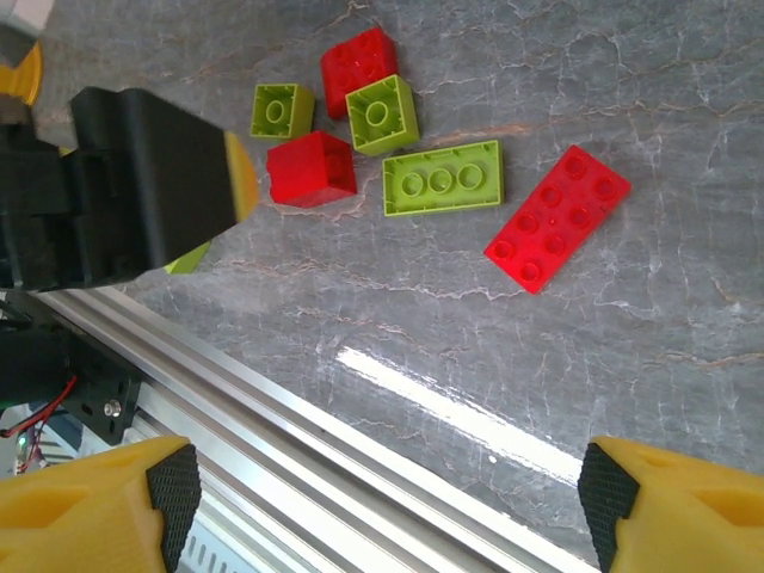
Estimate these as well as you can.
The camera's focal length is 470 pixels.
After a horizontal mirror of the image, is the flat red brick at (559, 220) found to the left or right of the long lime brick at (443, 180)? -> left
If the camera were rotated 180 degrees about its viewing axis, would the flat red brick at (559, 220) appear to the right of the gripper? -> no
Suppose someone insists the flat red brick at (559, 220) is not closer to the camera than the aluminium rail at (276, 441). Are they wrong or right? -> wrong
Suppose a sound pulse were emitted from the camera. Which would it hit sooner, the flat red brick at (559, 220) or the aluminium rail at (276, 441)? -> the flat red brick
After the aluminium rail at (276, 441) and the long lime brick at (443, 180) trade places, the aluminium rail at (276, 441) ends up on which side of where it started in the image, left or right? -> right
